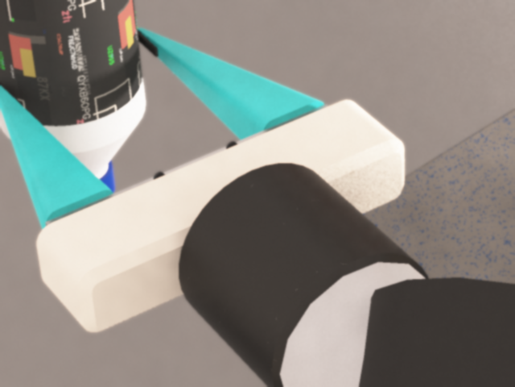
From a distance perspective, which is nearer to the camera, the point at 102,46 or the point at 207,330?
the point at 102,46

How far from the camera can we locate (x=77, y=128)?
883mm

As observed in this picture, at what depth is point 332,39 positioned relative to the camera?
7.360ft

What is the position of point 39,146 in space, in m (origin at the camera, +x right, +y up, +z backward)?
(-0.090, 0.019, -0.832)

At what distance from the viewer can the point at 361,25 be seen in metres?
2.244

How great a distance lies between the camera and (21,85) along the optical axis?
87.3cm

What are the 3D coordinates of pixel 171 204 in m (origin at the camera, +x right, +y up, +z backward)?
(-0.033, -0.004, -0.784)

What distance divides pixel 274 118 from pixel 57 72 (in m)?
0.101

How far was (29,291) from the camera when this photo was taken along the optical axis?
7.168 ft

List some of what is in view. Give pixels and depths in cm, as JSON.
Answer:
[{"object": "bottle", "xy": [76, 72], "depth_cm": 86.5}]

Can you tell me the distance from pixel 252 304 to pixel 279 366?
2.5 centimetres

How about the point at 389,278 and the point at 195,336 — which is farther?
the point at 195,336

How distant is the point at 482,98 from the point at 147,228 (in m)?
1.451

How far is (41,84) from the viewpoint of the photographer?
0.868 m

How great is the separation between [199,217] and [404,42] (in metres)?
1.490

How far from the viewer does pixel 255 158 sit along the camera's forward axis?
0.805 m

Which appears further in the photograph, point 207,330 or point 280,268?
point 207,330

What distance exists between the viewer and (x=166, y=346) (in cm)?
213.9
